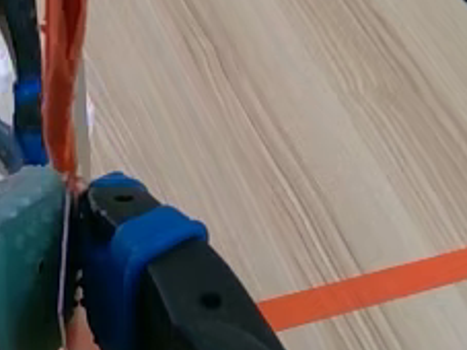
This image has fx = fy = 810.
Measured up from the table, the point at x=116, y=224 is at 31.3 centimeters.
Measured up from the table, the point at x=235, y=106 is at 0.0 centimeters.
